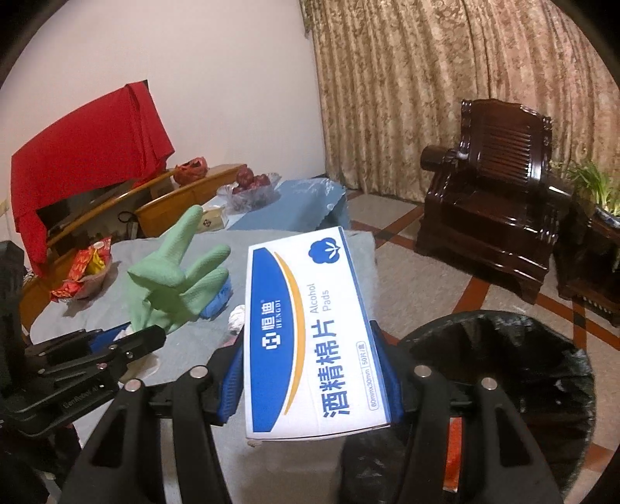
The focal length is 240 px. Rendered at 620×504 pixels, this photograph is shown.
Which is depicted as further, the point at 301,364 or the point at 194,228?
the point at 194,228

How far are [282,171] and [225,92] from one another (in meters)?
0.996

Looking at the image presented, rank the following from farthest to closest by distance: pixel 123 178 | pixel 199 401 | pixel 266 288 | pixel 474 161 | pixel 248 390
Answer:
pixel 474 161 → pixel 123 178 → pixel 266 288 → pixel 248 390 → pixel 199 401

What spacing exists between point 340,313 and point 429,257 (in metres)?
1.382

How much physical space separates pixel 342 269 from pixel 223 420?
3.20 inches

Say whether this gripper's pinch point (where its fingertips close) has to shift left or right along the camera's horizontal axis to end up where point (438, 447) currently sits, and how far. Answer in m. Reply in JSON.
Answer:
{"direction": "right", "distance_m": 0.032}

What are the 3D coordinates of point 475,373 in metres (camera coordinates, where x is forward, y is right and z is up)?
(0.278, 0.259, -0.171)

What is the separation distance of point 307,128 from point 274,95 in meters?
0.529

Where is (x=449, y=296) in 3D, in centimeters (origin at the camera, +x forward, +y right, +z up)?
(101.1, 67.8, -15.4)

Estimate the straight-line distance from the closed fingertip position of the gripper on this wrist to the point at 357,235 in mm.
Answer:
451

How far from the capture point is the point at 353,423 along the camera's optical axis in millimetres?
67

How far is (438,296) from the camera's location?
1.024 m

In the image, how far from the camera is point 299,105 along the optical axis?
2069 millimetres

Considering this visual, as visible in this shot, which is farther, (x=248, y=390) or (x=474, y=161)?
(x=474, y=161)

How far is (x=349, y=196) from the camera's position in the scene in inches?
91.69

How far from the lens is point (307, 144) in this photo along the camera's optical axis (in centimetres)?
232.8

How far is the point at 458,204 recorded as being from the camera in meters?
1.013

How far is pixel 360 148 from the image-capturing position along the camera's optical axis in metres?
2.114

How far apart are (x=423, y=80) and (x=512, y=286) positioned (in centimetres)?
170.8

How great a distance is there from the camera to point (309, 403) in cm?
7.5

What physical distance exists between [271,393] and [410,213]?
1981mm

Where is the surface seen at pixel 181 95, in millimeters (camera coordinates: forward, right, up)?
(1298, -1001, 1316)

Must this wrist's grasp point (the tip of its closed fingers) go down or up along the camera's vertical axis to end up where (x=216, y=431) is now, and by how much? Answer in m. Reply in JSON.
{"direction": "down", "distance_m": 0.170}

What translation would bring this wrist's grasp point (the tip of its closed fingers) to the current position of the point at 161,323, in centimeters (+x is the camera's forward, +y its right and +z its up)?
(3.2, -12.1, -1.2)

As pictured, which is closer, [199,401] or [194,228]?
[199,401]

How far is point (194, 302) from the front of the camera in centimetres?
18.2

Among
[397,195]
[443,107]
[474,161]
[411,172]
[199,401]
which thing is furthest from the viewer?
[397,195]
